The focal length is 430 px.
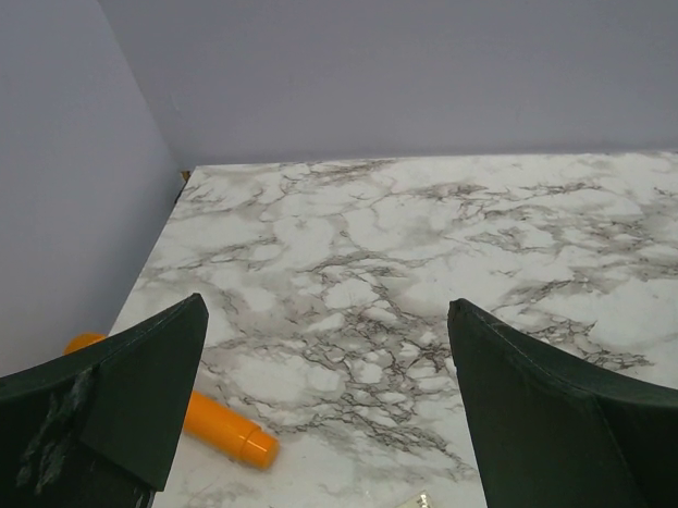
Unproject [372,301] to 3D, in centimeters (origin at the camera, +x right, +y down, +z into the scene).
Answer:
(3.7, 5.2, 46.3)

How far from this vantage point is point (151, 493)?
10.8 cm

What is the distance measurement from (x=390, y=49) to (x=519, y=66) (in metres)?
0.16

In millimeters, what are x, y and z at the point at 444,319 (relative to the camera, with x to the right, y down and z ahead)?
(109, 67, 437)

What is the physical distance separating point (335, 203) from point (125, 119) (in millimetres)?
301

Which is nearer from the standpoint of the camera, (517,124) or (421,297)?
(421,297)

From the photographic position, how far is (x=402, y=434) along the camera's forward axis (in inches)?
14.31

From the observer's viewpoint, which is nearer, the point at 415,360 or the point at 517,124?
the point at 415,360

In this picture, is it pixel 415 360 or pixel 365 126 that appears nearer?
pixel 415 360

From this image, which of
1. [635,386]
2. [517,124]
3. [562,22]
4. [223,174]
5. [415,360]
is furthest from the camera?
[223,174]

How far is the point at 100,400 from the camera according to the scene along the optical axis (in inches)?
3.35

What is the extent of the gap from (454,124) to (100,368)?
1.924 ft

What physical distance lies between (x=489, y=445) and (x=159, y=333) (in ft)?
0.30

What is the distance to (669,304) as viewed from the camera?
418 millimetres

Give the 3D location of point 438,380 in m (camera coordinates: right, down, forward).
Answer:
(0.092, 0.117, 0.394)

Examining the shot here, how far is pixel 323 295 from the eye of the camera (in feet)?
1.56

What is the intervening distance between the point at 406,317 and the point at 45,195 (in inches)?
15.30

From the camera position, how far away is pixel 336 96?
58.4 centimetres

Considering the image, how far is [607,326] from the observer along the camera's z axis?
40.9 cm

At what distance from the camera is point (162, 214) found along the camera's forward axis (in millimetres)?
640

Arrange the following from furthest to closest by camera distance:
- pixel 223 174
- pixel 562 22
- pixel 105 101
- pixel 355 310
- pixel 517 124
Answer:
pixel 223 174
pixel 517 124
pixel 105 101
pixel 562 22
pixel 355 310

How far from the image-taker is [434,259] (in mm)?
493

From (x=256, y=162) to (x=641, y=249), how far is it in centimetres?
53.0
